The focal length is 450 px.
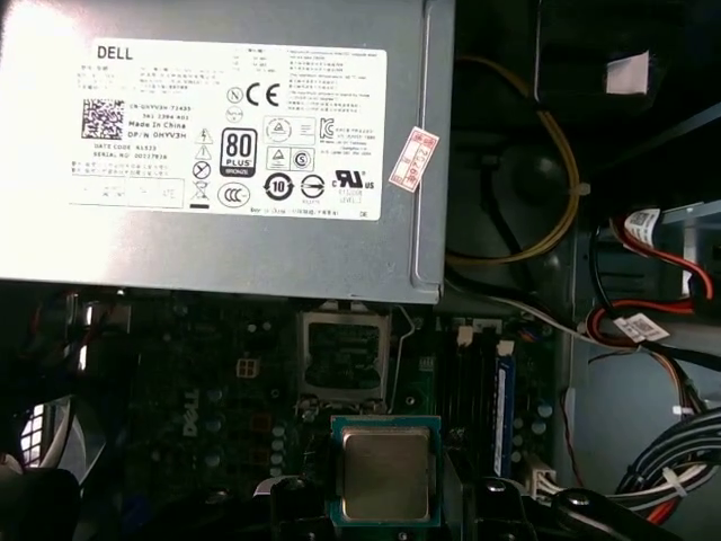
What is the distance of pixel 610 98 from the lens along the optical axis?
0.376 ft

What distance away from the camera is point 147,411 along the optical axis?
24.6cm

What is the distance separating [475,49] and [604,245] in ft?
0.485

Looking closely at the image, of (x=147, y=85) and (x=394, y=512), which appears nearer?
(x=147, y=85)

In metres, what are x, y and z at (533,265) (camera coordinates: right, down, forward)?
(0.102, -0.007, 0.260)

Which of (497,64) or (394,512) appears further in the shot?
(497,64)

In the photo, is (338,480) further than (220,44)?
Yes

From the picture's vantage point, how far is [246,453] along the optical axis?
243mm

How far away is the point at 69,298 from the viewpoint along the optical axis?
20.3 centimetres

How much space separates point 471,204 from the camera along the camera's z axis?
0.856 feet

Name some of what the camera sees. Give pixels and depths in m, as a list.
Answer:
- cpu (385, 475): 0.148 m
- empty socket (344, 357): 0.247 m
- grey power supply (213, 148): 0.109 m

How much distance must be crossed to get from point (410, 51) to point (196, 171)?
60 mm

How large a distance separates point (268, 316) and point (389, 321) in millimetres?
69

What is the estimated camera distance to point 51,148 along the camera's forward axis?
10.8 centimetres

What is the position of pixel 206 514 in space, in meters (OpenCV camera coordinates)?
(-0.033, 0.051, 0.095)

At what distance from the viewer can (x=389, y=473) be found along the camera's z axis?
0.485 feet

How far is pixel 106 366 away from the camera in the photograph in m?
0.213

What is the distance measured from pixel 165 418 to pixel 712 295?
26.7 centimetres
